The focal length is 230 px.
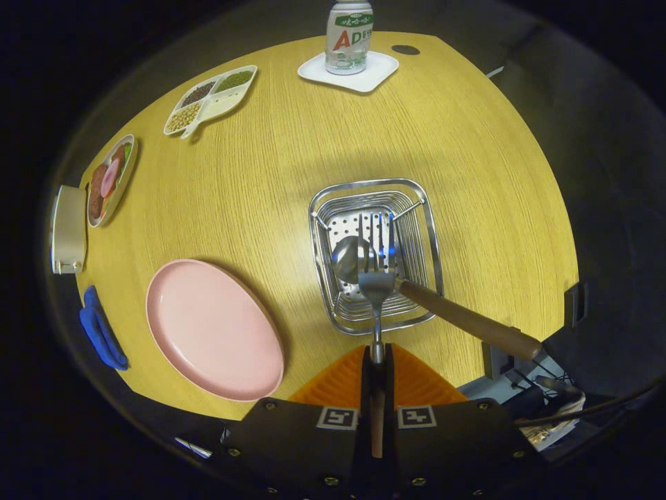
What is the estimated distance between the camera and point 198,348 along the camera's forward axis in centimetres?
23.1

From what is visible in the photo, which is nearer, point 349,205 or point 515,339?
point 515,339

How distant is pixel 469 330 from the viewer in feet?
0.292

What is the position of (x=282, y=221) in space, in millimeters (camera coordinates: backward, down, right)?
(-241, -35, -56)

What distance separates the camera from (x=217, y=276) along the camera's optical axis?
221 millimetres

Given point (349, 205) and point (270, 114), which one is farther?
point (270, 114)

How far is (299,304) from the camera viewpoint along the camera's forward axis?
235 millimetres

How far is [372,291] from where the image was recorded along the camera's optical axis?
0.131 m

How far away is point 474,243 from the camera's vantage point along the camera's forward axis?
0.740 feet

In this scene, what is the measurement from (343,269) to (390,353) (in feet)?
0.318

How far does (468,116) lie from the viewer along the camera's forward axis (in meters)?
0.235

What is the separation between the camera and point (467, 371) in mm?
220

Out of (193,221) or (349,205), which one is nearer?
(349,205)

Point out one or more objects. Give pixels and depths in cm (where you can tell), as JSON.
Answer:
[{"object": "pink plate", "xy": [212, 330], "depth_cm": 23.0}, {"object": "blue cloth", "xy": [101, 332]}, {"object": "fork", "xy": [376, 281]}, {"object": "white coaster", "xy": [376, 75]}, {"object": "bottle", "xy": [349, 35]}, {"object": "divided snack tray", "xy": [211, 98]}]

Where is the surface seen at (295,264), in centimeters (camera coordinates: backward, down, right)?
(-23.8, 1.8, -4.0)

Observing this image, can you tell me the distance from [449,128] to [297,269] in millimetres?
283

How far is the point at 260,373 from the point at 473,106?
0.518 m

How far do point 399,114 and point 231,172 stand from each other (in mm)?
229
